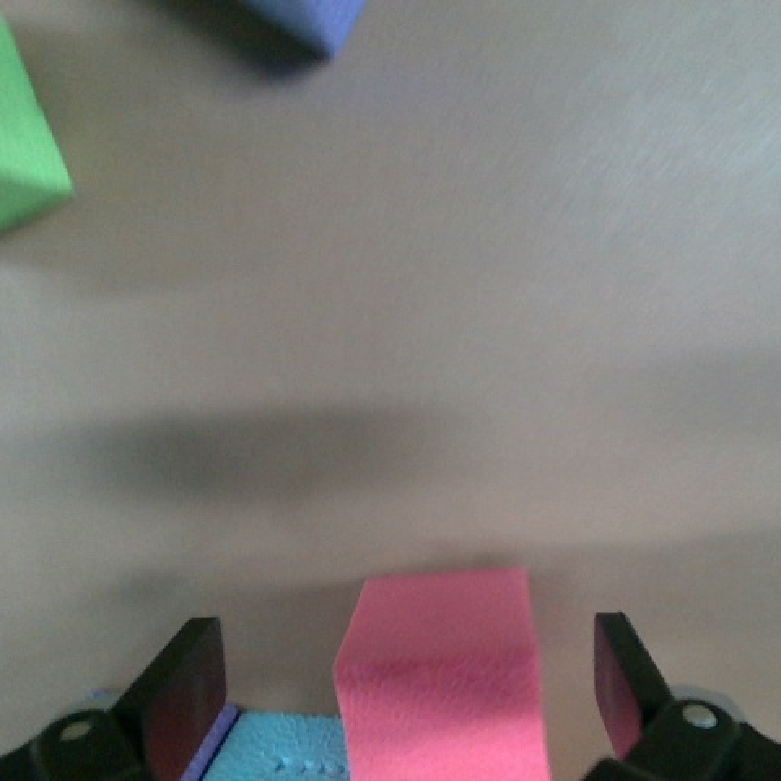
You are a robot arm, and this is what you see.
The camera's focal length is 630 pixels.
> Starting at the light blue block at 270,747 in the picture, which horizontal direction leads toward the pink block at 436,667, right or left?
Right.
> From the camera, which is not to the right of the other, the light blue block at 270,747 or the pink block at 436,667?
The light blue block.
